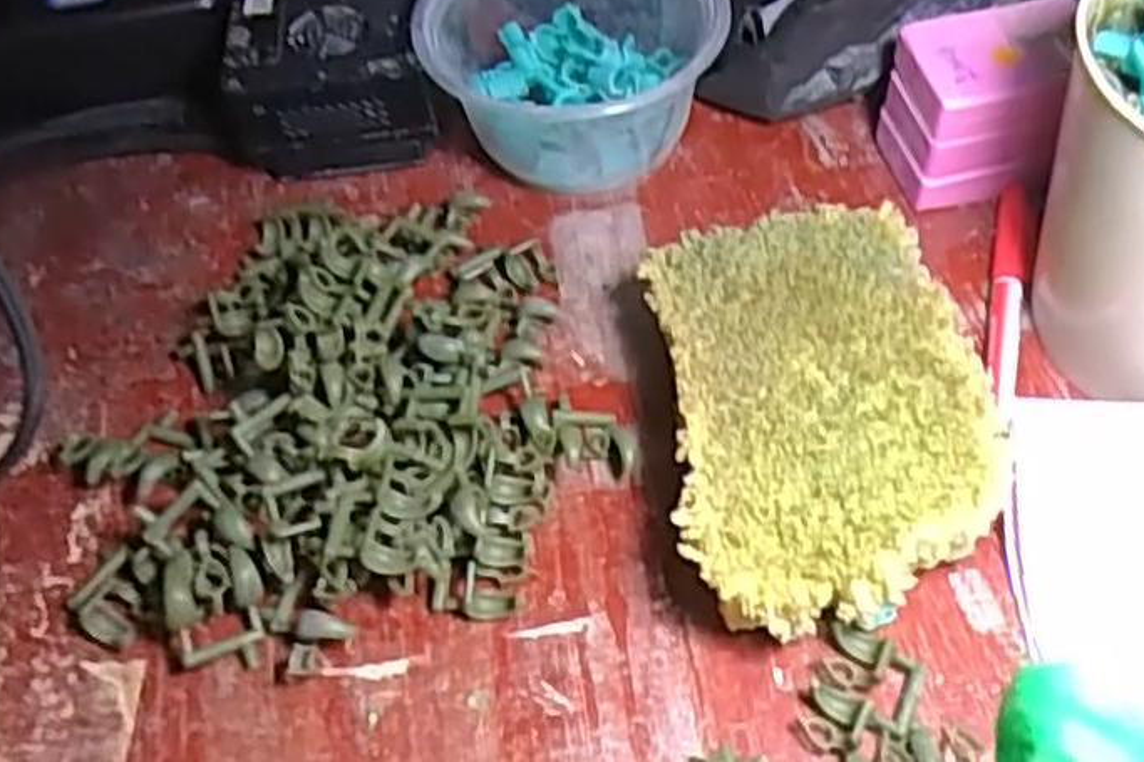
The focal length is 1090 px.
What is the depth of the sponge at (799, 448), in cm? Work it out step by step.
Endpoints: (791, 209), (874, 625)
Physical size ≈ 13.2 cm
Size in pixels = √((874 − 791)² + (625 − 209)²) = 424 px
Distance = focal length × physical size / size in pixels = 1090 × 13.2 / 424 = 33.9 cm
